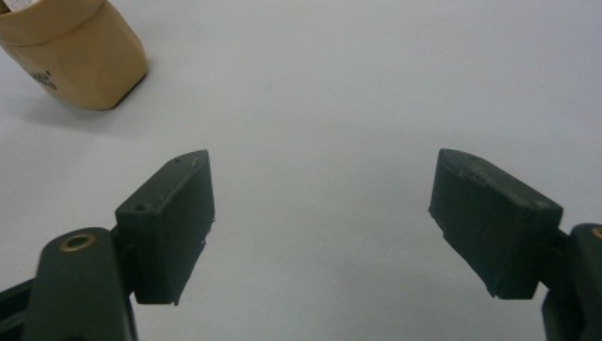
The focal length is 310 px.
The estimated distance from pixel (504, 236) to the cup @ (75, 49) is 9 inches.
The cup @ (75, 49) appears at a camera distance of 8 inches.
Straight-line distance, pixel (523, 37) to pixel (41, 135): 14 inches.
The depth of pixel (58, 134) minus the depth of pixel (142, 219) comes out to 6 inches.
